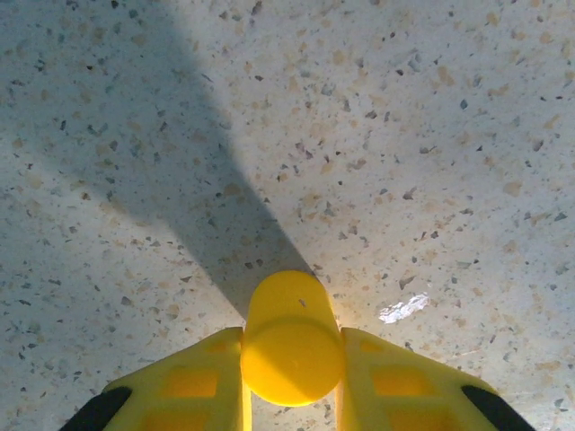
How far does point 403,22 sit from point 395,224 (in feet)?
0.169

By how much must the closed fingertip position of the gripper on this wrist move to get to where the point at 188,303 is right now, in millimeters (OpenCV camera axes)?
(-31, -9, 11)

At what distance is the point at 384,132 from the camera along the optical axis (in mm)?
92

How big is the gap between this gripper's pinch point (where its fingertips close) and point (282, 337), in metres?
0.017

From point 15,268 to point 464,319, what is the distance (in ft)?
0.437

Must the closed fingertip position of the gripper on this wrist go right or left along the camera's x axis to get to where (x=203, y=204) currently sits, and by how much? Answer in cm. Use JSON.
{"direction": "left", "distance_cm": 2.5}

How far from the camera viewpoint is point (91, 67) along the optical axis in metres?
0.088

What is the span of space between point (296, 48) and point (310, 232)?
0.048 metres

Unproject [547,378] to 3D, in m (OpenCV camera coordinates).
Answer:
(0.083, 0.051, 0.112)

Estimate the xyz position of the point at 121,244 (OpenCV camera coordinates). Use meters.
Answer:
(-0.047, 0.007, 0.099)

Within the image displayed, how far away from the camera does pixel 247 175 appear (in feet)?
0.310

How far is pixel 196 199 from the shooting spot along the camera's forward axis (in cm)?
9.6

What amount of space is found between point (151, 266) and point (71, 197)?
0.029m

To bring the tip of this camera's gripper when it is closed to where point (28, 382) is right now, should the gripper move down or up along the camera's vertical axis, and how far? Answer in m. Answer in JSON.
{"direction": "down", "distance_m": 0.017}

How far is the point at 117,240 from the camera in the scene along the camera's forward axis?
3.89 inches

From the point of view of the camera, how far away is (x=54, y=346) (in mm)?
107

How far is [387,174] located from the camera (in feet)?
0.311

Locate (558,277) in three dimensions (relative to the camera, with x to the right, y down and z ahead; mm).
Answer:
(80, 17, 103)

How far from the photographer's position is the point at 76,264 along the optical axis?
10.0cm

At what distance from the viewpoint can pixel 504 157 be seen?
0.094 m

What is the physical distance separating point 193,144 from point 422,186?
6.3 centimetres
